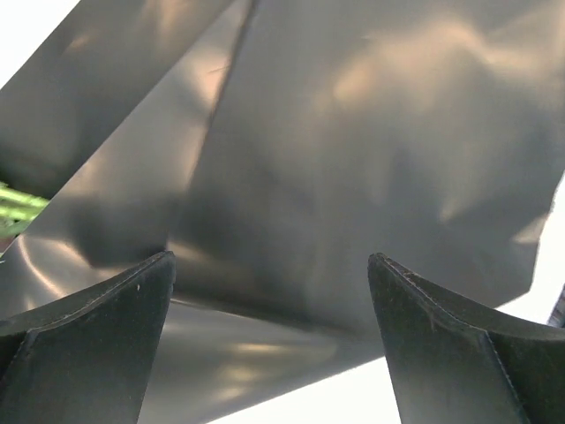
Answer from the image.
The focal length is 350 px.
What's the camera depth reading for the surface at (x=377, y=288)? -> Approximately 5.4 inches.
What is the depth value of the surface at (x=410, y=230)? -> 8.7 inches from the camera.
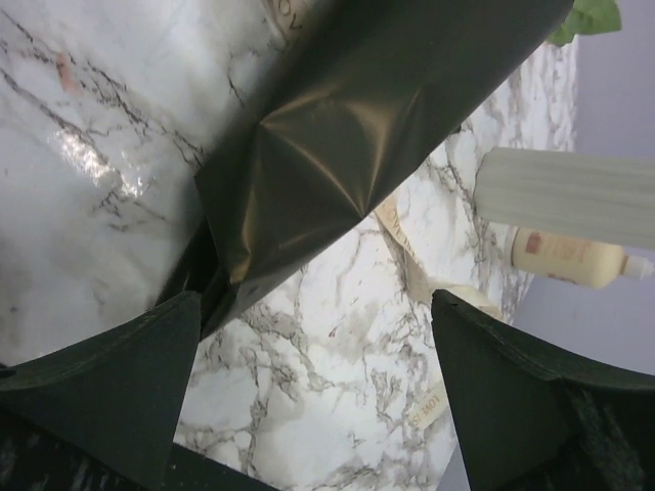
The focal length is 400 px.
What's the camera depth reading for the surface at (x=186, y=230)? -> Approximately 7.5 inches.
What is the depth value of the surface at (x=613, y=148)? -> 27.7 inches from the camera.
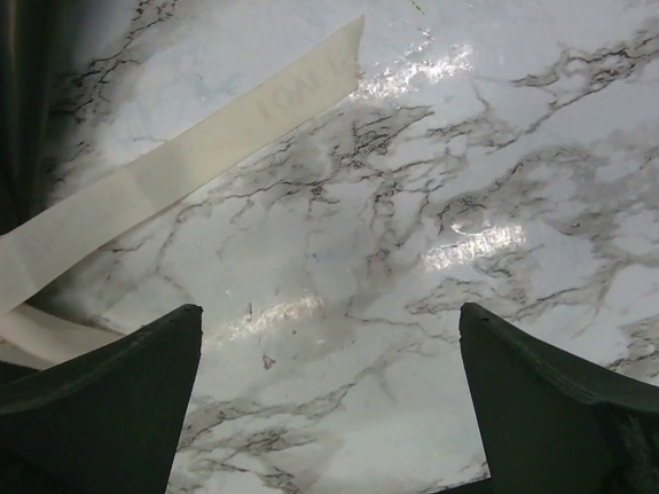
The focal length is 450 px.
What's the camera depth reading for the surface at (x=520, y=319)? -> Approximately 9.2 inches.
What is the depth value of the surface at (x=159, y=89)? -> 8.5 inches from the camera.
